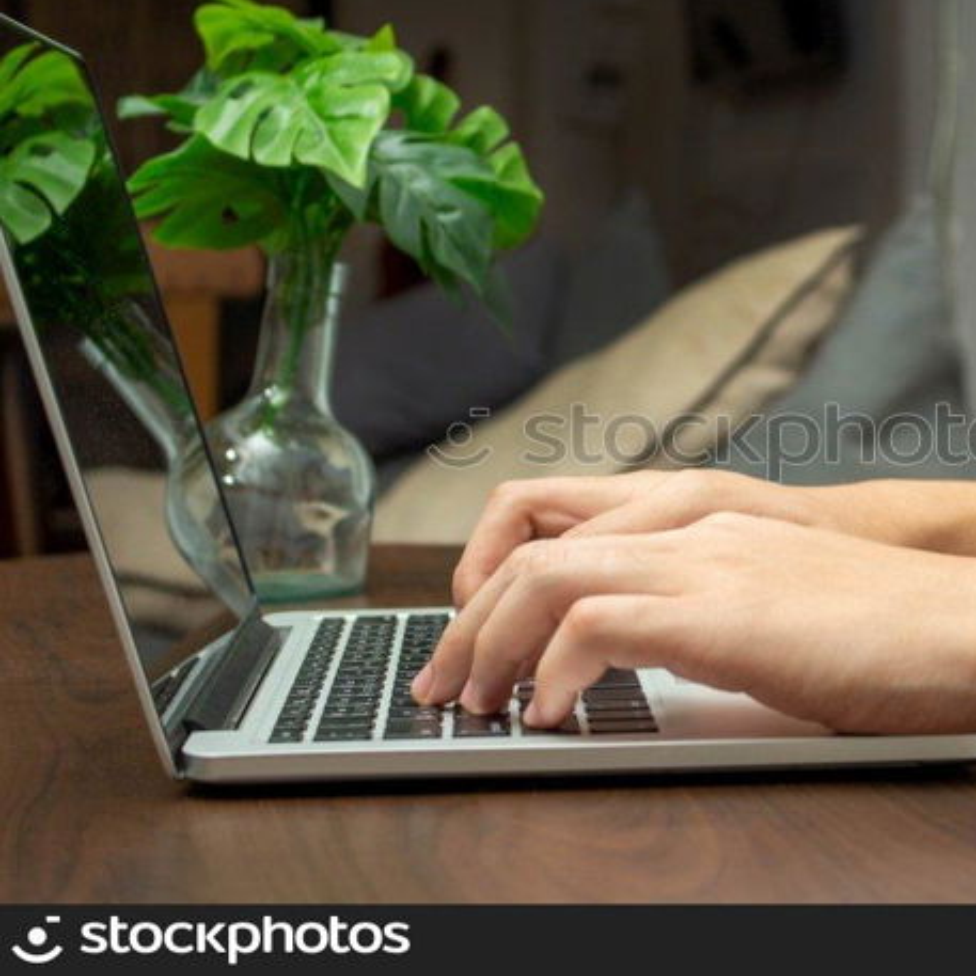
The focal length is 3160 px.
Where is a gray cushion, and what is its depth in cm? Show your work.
Location: (872, 370)
Edges: (810, 483), (932, 212)
Apparent size = sqrt((932 - 810)^2 + (483 - 212)^2) = 297 px
Physical size ≈ 20.3 cm
Depth = focal length * physical size / apparent size = 3160 * 20.3 / 297 = 216.0 cm
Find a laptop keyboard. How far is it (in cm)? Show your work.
Location: (385, 707)
Edges: (295, 678), (650, 712)
Apparent size = sqrt((650 - 295)^2 + (712 - 678)^2) = 357 px
Physical size ≈ 11.1 cm
Depth = focal length * physical size / apparent size = 3160 * 11.1 / 357 = 98.3 cm
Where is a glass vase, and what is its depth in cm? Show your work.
Location: (297, 447)
Edges: (293, 250), (302, 596)
Apparent size = sqrt((302 - 293)^2 + (596 - 250)^2) = 346 px
Physical size ≈ 14.4 cm
Depth = focal length * physical size / apparent size = 3160 * 14.4 / 346 = 131.5 cm
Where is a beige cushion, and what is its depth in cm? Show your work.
Location: (639, 387)
Edges: (374, 537), (848, 272)
Apparent size = sqrt((848 - 374)^2 + (537 - 272)^2) = 543 px
Physical size ≈ 38.4 cm
Depth = focal length * physical size / apparent size = 3160 * 38.4 / 543 = 223.5 cm
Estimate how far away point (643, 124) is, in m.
3.045
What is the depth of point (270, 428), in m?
1.315
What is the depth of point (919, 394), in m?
2.140
